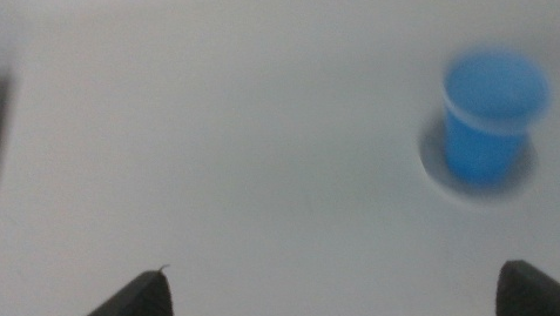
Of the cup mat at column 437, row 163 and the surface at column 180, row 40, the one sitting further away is the surface at column 180, row 40.
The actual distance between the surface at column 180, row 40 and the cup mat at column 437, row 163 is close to 28.6 centimeters.
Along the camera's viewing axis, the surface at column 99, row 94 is 50.9 centimeters out.
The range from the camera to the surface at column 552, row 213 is 36.7 centimeters.
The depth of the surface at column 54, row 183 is 45.1 centimeters.
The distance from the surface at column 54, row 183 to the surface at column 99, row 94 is 10.0 centimeters.
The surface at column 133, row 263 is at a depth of 39.4 centimeters.
